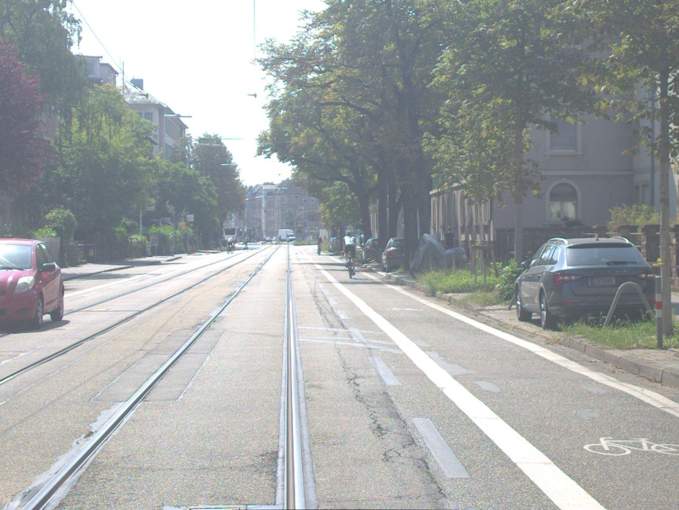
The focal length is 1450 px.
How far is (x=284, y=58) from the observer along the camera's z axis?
55.6 m

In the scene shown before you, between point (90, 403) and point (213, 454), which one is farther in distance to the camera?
point (90, 403)

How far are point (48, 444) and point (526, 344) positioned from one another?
1145 centimetres

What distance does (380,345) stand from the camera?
20493 mm

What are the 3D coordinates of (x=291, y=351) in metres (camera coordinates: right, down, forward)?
(-0.63, 1.26, 19.29)

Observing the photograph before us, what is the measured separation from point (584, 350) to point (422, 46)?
3411 cm

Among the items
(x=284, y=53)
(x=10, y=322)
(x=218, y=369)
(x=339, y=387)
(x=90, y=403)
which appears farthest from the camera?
(x=284, y=53)

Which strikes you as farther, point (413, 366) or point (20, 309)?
point (20, 309)

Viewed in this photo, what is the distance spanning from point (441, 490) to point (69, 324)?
17.9m

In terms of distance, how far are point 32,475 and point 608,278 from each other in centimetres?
1498

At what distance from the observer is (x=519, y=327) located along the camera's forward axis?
84.7 ft

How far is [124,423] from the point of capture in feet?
39.9

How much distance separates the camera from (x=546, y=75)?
1230 inches

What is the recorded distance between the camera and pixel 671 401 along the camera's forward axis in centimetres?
1352

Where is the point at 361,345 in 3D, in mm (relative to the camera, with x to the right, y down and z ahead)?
(314, 1262, 20509)

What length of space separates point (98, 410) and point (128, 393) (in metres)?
1.36

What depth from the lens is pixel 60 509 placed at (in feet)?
26.5

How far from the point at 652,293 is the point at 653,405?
7804 mm

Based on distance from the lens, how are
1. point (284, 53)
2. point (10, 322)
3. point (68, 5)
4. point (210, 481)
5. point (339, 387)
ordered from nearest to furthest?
point (210, 481) < point (339, 387) < point (10, 322) < point (284, 53) < point (68, 5)

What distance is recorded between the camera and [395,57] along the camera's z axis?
52944 mm

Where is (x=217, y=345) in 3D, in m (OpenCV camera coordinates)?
(-1.73, 1.27, 20.55)

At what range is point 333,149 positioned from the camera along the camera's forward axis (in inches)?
3092

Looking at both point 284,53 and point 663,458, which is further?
point 284,53
